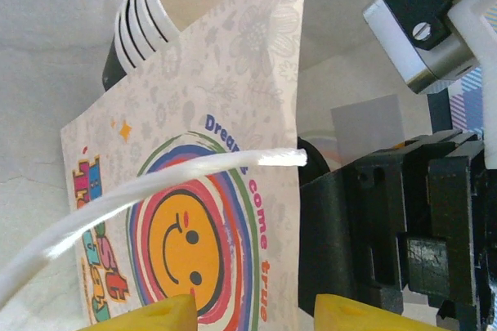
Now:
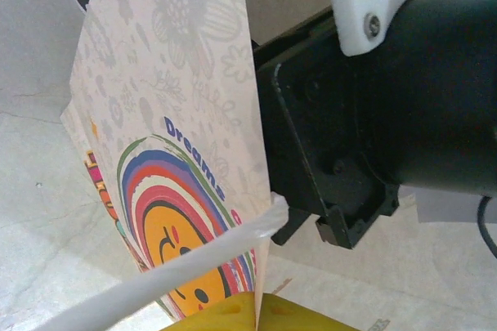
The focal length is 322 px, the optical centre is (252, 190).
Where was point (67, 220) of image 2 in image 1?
[56, 278]
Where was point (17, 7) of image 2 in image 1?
[54, 92]
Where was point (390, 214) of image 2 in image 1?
moved
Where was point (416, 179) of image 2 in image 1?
moved
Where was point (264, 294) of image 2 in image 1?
on the gripper
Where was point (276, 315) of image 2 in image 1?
on the gripper
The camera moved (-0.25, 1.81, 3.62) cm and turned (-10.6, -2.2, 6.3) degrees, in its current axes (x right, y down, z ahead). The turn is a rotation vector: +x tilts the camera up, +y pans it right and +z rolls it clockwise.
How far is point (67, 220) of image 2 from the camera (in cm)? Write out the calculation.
Same point in image 1: (56, 278)
Lens distortion: small
With the camera's turn undone = (56, 278) rotated by (10.6, 2.2, -6.3) degrees = (86, 234)
Disparity in x = 86 - 67 = 19 px
Pixels from centre = 86 - 252 = -166 px
Depth = (focal length * move right - pixels from centre * move ahead) / disparity = (322 * (-0.25) - (-166) * 3.62) / 19 = (-80.5 - (-600.92)) / 19 = 520.42 / 19 = 27.4 cm
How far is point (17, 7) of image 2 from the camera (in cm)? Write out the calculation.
Same point in image 1: (54, 92)
Lens distortion: small
With the camera's turn undone = (54, 92) rotated by (10.6, 2.2, -6.3) degrees = (44, 49)
Disparity in y = 49 - 7 = 42 px
Pixels from centre = 49 - 190 = -141 px
Depth = (focal length * move down - pixels from centre * move ahead) / disparity = (322 * 1.81 - (-141) * 3.62) / 42 = (582.82 - (-510.42)) / 42 = 1093.24 / 42 = 26.0 cm
